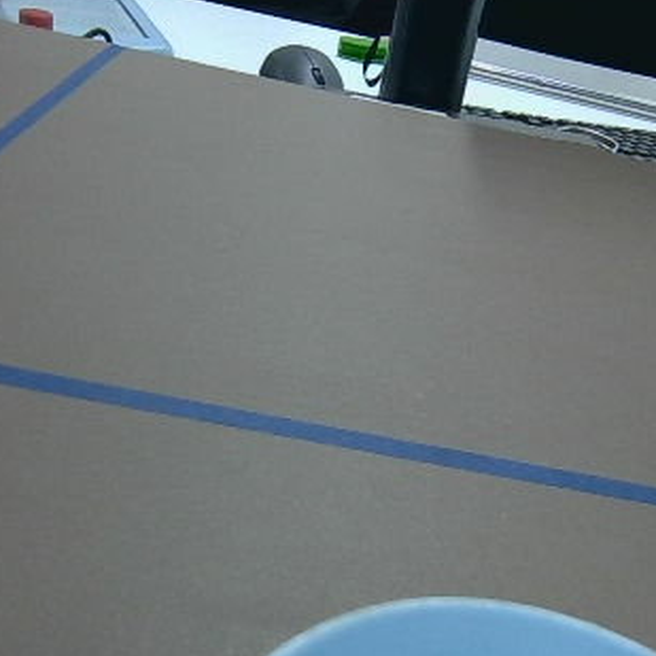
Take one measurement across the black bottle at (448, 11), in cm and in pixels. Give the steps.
Physical span: about 6.4 cm
Endpoints: (397, 1), (478, 17)
Span in pixels = sqrt((478 - 397)^2 + (17 - 1)^2) = 83 px
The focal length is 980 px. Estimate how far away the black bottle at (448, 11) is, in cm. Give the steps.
Depth = focal length * physical span / span in pixels = 980 * 6.4 / 83 = 75.6 cm
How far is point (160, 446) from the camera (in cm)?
29.1
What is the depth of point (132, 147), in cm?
48.2
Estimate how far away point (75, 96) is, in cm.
52.7
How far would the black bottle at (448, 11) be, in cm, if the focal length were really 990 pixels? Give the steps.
Depth = focal length * physical span / span in pixels = 990 * 6.4 / 83 = 76.3 cm
